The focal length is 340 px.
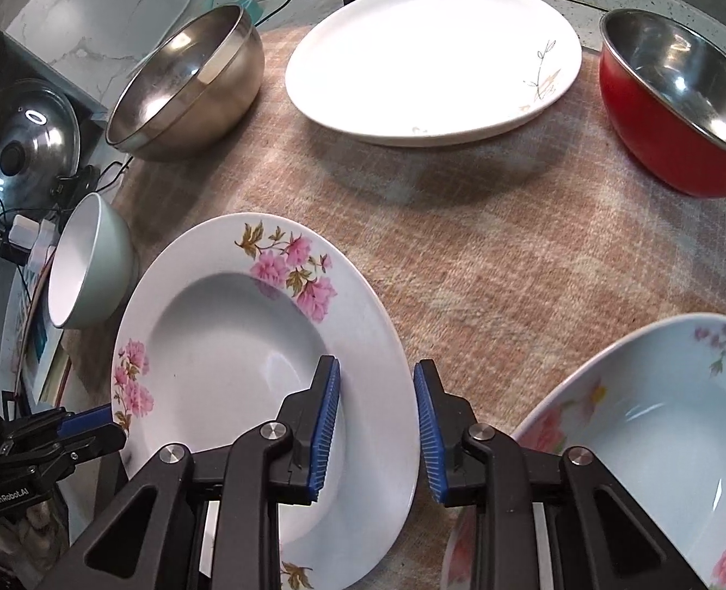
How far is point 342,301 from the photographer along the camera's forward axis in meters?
0.13

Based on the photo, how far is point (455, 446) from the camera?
0.08 metres

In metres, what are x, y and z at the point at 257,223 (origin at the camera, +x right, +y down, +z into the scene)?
(-0.050, -0.034, 0.152)

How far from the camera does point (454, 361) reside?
13.6cm

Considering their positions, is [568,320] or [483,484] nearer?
[483,484]

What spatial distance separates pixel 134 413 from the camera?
16.9 centimetres

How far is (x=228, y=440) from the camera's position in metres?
0.16

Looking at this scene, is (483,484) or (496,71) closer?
(483,484)

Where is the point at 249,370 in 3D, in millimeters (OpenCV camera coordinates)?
(-58, 39, 161)

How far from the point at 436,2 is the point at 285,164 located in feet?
0.55

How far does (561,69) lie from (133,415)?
32.5 centimetres

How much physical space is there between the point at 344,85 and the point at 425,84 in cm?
5.1

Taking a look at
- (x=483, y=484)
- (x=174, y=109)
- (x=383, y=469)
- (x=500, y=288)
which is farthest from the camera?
(x=174, y=109)

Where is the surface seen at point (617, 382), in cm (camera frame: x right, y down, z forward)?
(8.9, 3.2, 9.0)

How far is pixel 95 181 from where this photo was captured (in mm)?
390

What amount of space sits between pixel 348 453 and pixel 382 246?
93mm

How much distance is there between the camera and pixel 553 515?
0.06m

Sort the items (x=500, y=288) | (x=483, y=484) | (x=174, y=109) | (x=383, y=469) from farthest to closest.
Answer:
(x=174, y=109) → (x=500, y=288) → (x=383, y=469) → (x=483, y=484)

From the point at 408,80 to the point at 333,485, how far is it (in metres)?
0.22

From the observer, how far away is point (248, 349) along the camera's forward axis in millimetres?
163

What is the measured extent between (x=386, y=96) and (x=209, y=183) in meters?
0.14

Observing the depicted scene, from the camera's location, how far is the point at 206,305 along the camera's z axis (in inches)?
6.69

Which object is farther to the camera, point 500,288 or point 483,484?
point 500,288
